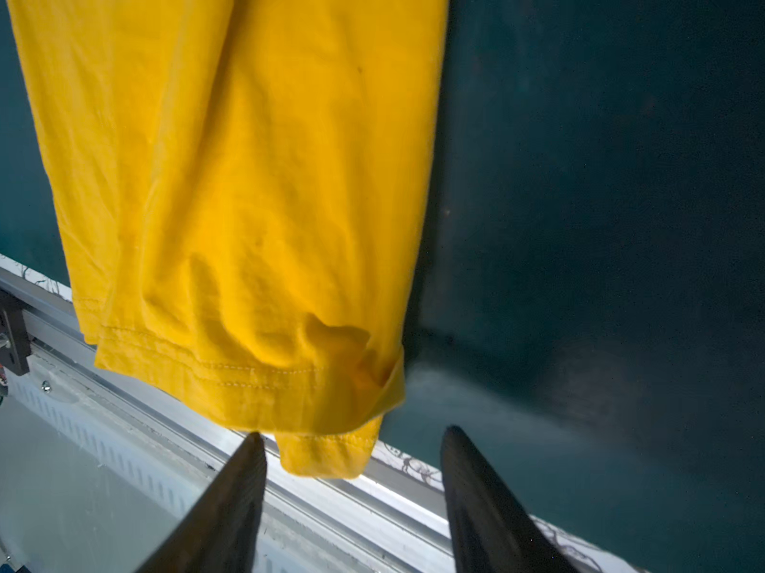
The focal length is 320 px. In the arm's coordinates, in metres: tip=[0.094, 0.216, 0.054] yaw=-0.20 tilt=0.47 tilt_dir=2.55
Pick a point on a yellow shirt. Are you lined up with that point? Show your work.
Yellow shirt: pixel (235, 126)
Where the gripper would land: (369, 401)
Offset right in the image ≈ -0.054 m
Offset up in the image ≈ 0.088 m
Image right, in the arm's axes = (cos(yaw), sin(yaw)) = (cos(-0.20), sin(-0.20)) = (0.980, -0.199)
Image up, in the arm's axes = (-sin(yaw), cos(yaw)) = (0.199, 0.980)
Move = offset right × image right + offset up × image up = -0.054 × (0.980, -0.199) + 0.088 × (0.199, 0.980) = (-0.035, 0.097) m
Target = tip + move = (0.094, 0.216) + (-0.035, 0.097) = (0.059, 0.313) m
Distance to move = √((-0.035)² + 0.097²) = 0.103 m
Lined up (within 0.02 m)? 0.103 ≥ 0.02, so no
